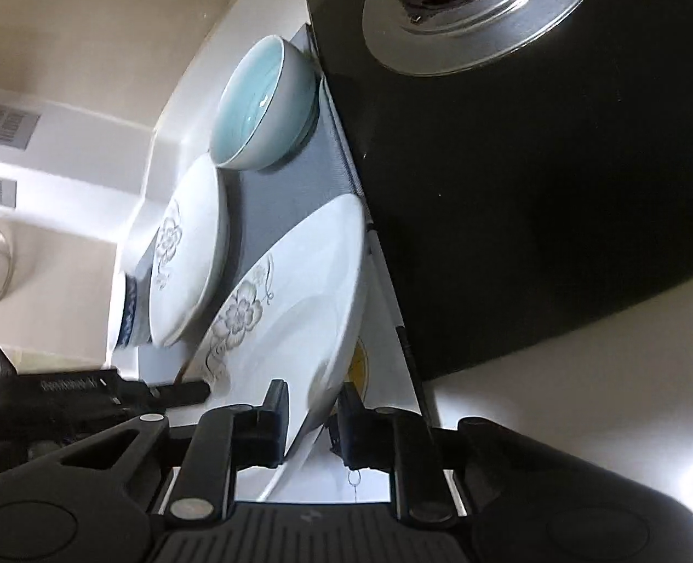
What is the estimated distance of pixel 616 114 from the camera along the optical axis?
124 mm

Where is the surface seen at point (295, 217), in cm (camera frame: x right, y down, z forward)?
(-3.6, -4.6, 28.6)

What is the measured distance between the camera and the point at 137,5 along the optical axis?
397 millimetres

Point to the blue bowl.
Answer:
(264,102)

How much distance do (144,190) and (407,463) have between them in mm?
614

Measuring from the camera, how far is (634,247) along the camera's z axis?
0.12 meters

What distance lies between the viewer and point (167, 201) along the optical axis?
0.58 meters

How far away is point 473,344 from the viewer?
0.16 m

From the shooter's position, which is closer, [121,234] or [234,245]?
[234,245]

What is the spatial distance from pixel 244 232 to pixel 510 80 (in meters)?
0.25

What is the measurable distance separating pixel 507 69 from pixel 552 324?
0.12 meters

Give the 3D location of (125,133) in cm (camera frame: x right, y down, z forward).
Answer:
(-36.4, -25.0, 57.3)

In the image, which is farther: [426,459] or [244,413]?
[244,413]

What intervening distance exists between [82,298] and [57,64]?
386 mm

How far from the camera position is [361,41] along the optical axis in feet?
0.88

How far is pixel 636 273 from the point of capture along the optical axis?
0.11 metres

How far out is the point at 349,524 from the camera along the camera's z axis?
53mm

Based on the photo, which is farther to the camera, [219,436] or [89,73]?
[89,73]
